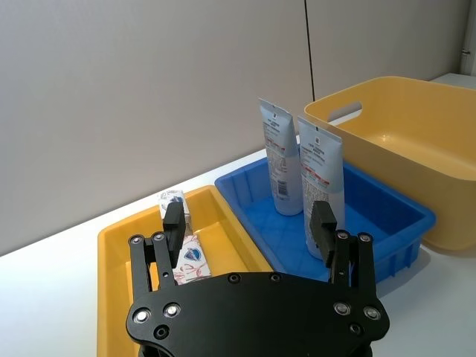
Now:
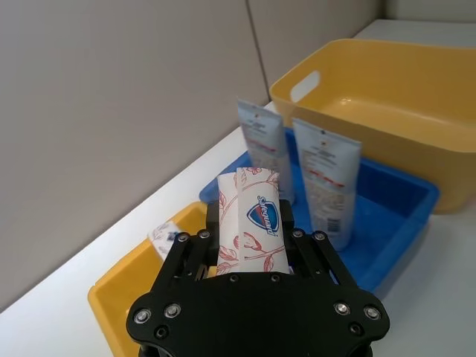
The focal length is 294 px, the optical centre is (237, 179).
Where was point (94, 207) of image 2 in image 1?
[134, 175]
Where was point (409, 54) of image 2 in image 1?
[451, 96]
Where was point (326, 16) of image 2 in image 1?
[391, 60]
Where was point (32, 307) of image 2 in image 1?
[62, 238]
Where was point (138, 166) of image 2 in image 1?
[180, 152]
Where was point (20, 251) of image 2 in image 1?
[68, 191]
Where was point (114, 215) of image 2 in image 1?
[149, 189]
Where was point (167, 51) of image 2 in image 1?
[229, 62]
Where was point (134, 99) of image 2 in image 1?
[191, 94]
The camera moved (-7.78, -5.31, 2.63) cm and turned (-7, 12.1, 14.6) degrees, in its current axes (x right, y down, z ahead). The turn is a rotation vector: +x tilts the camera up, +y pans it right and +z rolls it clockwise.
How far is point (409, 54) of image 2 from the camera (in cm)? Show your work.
In image 1: (451, 96)
Lens distortion: small
Corrected for the turn = (451, 96) rotated by (7, -12.1, -14.6) degrees = (347, 26)
Shift in x = 347 - 409 = -62 px
Pixels from centre = 347 - 237 = 110 px
Depth = (focal length × move right - pixels from centre × move ahead) / shift = (294 × (-7.78) - 110 × 2.63) / (-62) = (-2287.32 - 289.3) / (-62) = -2576.62 / (-62) = 41.6 cm
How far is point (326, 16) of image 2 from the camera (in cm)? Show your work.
In image 1: (391, 60)
Lens distortion: small
Corrected for the turn = (391, 60) rotated by (7, -12.1, -14.6) degrees = (289, -1)
Shift in x = 289 - 326 = -37 px
Pixels from centre = 289 - 237 = 52 px
Depth = (focal length × move right - pixels from centre × move ahead) / shift = (294 × (-7.78) - 52 × 2.63) / (-37) = (-2287.32 - 136.76) / (-37) = -2424.08 / (-37) = 65.5 cm
